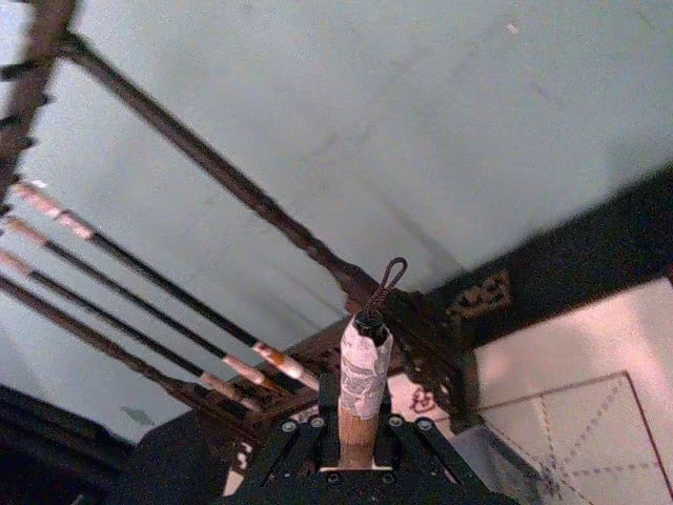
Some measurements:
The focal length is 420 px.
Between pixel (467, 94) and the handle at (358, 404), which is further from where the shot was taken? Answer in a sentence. Of the handle at (358, 404) and pixel (467, 94), the one farther from the camera is pixel (467, 94).
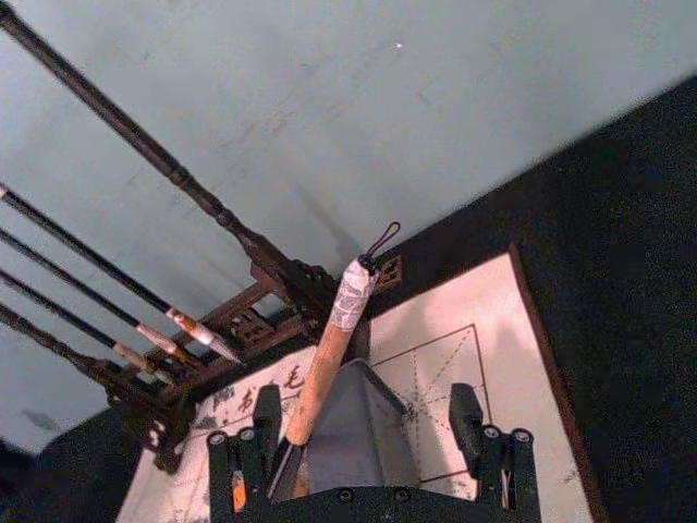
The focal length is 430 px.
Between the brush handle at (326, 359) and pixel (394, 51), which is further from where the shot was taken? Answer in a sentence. Of pixel (394, 51) and the brush handle at (326, 359), the one farther from the camera is pixel (394, 51).
